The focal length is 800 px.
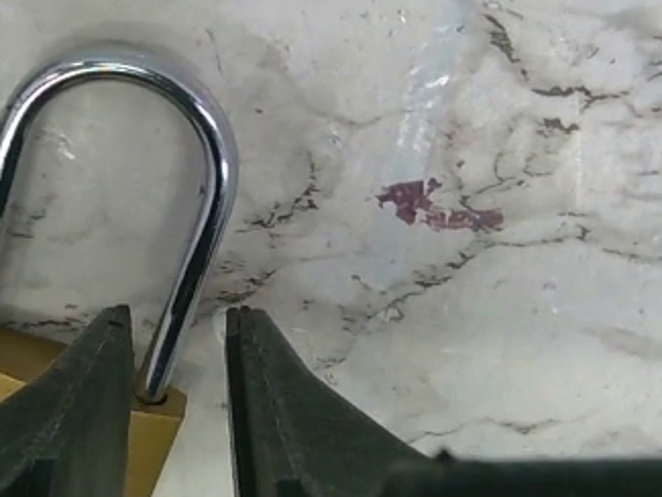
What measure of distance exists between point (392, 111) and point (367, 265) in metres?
0.033

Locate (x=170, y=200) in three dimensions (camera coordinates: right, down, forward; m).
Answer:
(-0.032, -0.010, 0.157)

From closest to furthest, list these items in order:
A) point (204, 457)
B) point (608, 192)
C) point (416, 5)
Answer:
point (416, 5) → point (608, 192) → point (204, 457)

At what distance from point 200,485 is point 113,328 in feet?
0.254

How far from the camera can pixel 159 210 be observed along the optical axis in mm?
158

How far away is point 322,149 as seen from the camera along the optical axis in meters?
0.156

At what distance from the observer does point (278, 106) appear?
15.1 cm

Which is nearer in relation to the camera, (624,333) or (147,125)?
(147,125)

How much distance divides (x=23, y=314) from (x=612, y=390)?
0.131m

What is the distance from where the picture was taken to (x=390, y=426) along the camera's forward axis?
18.8 cm

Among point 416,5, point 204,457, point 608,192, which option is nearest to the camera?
point 416,5

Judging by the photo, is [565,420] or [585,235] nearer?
[585,235]

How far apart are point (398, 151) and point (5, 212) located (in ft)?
0.258

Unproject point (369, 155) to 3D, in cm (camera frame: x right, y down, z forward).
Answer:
(0.7, -1.8, 15.7)

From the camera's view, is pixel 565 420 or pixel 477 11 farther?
pixel 565 420

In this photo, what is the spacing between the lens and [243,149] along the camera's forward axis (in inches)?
6.06

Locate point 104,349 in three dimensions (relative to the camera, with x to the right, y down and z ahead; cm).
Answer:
(-3.4, 1.5, 11.7)

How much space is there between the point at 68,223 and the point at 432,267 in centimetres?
7.5

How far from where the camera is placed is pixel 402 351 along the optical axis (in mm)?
179

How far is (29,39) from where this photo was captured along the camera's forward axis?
140mm

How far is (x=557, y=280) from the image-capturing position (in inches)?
6.85

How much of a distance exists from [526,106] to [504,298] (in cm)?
4.2

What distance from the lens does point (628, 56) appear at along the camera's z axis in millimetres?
153
